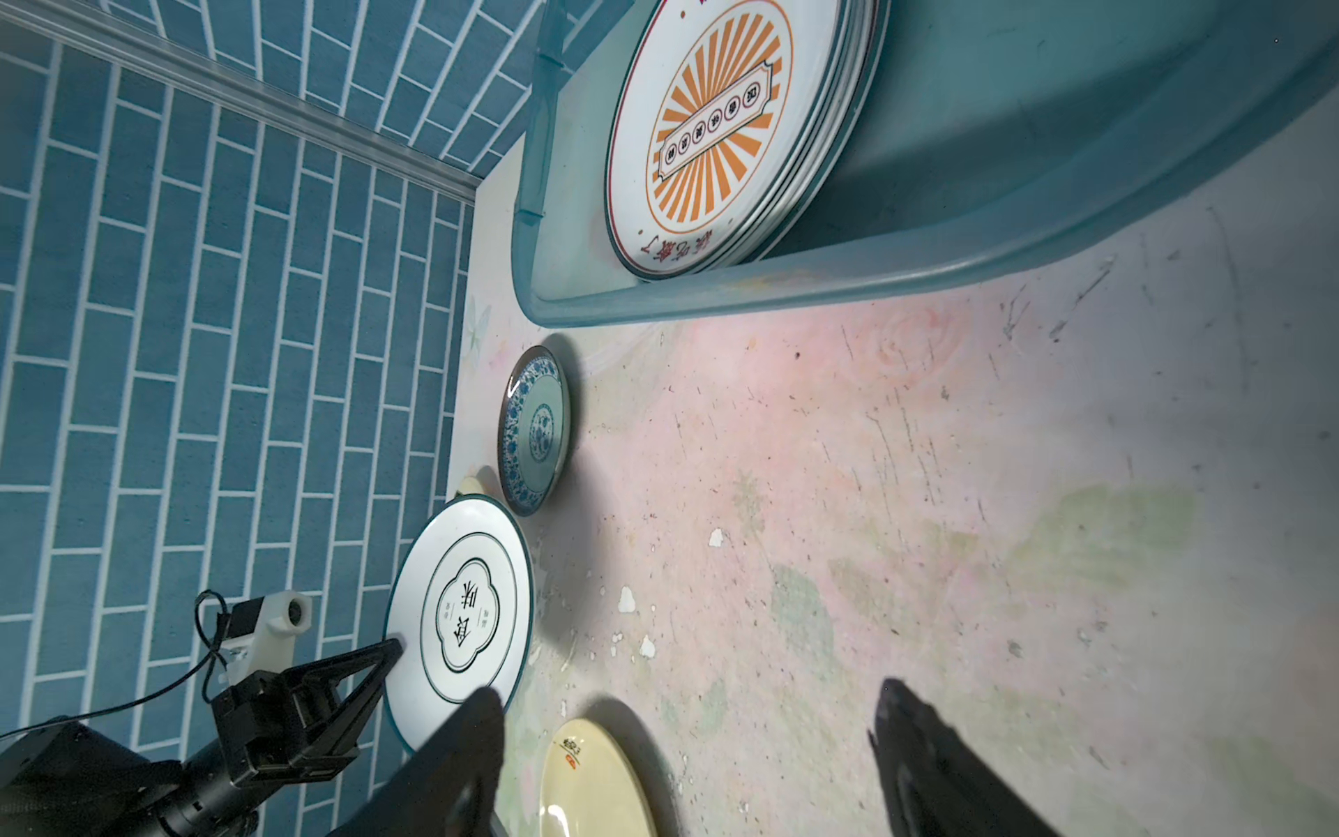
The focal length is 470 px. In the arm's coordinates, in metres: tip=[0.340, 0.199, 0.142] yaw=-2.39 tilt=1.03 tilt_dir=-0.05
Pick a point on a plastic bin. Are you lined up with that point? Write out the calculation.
Plastic bin: at (1048, 114)
Where the gripper would land if it went straight down: (945, 625)
Error right in the image ≈ 0.054 m
Error up in the image ≈ 0.170 m
Image right, in the arm's axes = (cos(yaw), sin(yaw)) = (cos(-2.39), sin(-2.39)) = (-0.731, -0.683)
Image up, in the arm's axes = (-sin(yaw), cos(yaw)) = (0.683, -0.731)
Move = error right × image right + error up × image up = 0.054 × (-0.731, -0.683) + 0.170 × (0.683, -0.731) = (0.077, -0.161) m
Target = tip + move = (0.340, 0.199) + (0.077, -0.161) = (0.417, 0.038) m
Length of the move = √(0.077² + (-0.161)²) = 0.178 m
Lined up (within 0.02 m)? 0.178 ≥ 0.02, so no
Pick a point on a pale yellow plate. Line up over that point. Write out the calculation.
Pale yellow plate: at (593, 800)
Where the gripper would land if it went straight down: (945, 625)
Error right in the image ≈ -0.255 m
Error up in the image ≈ -0.147 m
Image right, in the arm's axes = (cos(yaw), sin(yaw)) = (cos(-2.39), sin(-2.39)) = (-0.731, -0.683)
Image up, in the arm's axes = (-sin(yaw), cos(yaw)) = (0.683, -0.731)
Move = error right × image right + error up × image up = -0.255 × (-0.731, -0.683) + (-0.147) × (0.683, -0.731) = (0.086, 0.282) m
Target = tip + move = (0.340, 0.199) + (0.086, 0.282) = (0.426, 0.481) m
Length of the move = √(0.086² + 0.282²) = 0.295 m
Lined up before moving (within 0.02 m)? 0.295 ≥ 0.02, so no
